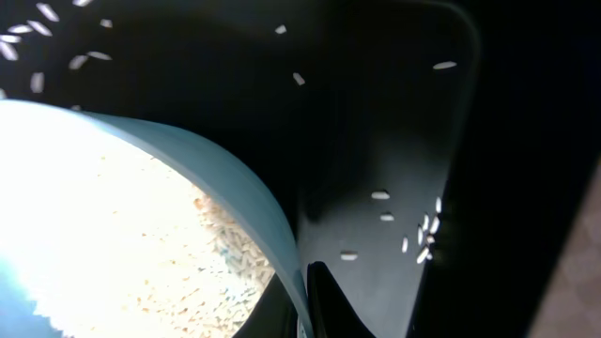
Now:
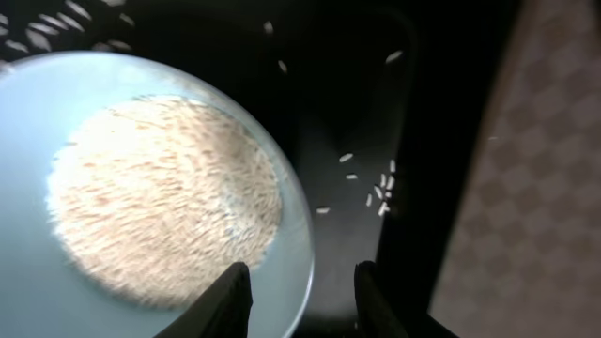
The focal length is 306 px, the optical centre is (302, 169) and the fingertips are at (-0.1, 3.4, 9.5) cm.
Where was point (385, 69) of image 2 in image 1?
[433, 83]
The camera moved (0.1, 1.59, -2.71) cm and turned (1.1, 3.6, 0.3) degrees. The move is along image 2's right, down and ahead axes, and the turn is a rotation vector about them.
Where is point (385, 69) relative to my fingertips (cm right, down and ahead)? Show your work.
Same point in image 1: (433, 83)
Lens distortion: small
Without the rotation = (433, 83) rotated by (-1.1, -3.6, -0.3) degrees = (410, 91)
Disparity in x = 410 − 385 = 25 px
Pixels from centre = 410 − 302 = 108 px
Depth = (focal length × move right − pixels from centre × move ahead) ÷ disparity = (306 × 0.1 − 108 × (-2.71)) ÷ 25 = (30.6 − (-292.68)) ÷ 25 = 323.28 ÷ 25 = 12.9 cm
Right of the camera = (x − centre x) × depth ÷ focal length = (385 − 302) × 12.9 ÷ 306 = 3.5 cm
Down from the camera = (y − centre y) × depth ÷ focal length = (69 − 169) × 12.9 ÷ 306 = -4.2 cm
From the fingertips = (right, down, depth) − fingertips = (3.5, -4.2, 12.9) − (-0.1, 3.4, 9.5) = (3.6, -7.6, 3.4) cm
Would the fingertips close on that exact spot? no
